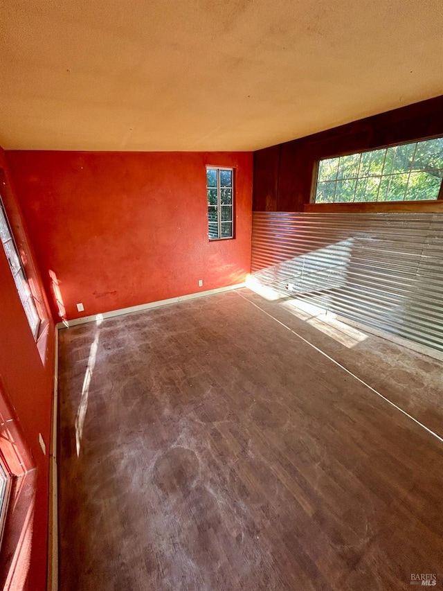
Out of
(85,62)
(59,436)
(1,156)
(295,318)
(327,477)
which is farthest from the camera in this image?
(295,318)

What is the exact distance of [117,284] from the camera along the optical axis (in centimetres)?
404

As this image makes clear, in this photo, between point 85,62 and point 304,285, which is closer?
point 85,62

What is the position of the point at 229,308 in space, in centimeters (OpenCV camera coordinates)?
(15, 25, 442)

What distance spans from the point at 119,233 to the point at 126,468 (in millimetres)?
3235

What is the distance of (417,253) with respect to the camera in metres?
2.76

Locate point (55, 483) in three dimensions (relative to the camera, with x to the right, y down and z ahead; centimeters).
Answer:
(-117, 132, 164)

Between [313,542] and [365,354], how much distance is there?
2168 millimetres

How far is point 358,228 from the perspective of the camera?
3.24 meters

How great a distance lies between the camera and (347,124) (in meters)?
3.00

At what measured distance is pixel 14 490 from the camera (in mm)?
1196

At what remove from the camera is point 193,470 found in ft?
5.64

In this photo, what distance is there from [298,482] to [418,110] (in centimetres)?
362

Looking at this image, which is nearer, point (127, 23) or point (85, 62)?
point (127, 23)

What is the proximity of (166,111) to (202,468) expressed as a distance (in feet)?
9.51

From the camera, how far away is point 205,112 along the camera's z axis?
6.98 feet

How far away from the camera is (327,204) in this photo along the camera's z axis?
3.54 metres

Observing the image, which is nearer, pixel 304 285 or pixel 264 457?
pixel 264 457

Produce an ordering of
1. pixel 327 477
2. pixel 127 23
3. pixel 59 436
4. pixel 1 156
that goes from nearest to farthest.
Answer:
pixel 127 23, pixel 327 477, pixel 59 436, pixel 1 156

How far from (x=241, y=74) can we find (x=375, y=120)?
2.18 metres

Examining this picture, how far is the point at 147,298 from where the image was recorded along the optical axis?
174 inches

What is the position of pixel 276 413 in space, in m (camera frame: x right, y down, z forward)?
(0.51, 1.10, 2.16)

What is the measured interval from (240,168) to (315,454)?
4.68 m
